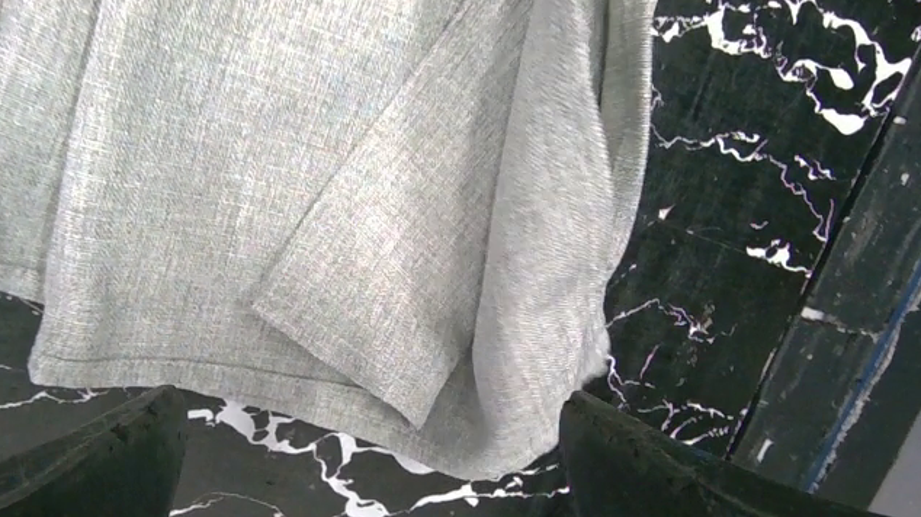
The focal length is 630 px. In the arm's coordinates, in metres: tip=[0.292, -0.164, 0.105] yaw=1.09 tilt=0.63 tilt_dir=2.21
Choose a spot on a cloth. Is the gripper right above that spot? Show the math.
Cloth: pixel (295, 170)
Where the gripper would land: (302, 302)
Offset right in the image: about 0.001 m
Offset up in the image: about 0.047 m
Image right, in the arm's axes = (cos(yaw), sin(yaw)) = (cos(1.09), sin(1.09)) = (0.462, 0.887)
Image up, in the arm's axes = (-sin(yaw), cos(yaw)) = (-0.887, 0.462)
Move = offset right * image right + offset up * image up = 0.001 * (0.462, 0.887) + 0.047 * (-0.887, 0.462) = (-0.041, 0.023) m
Target = tip + move = (0.292, -0.164) + (-0.041, 0.023) = (0.251, -0.141) m
Length of the move = sqrt((-0.041)^2 + 0.023^2) = 0.047 m
Lined up (within 0.02 m)? 0.047 >= 0.02, so no
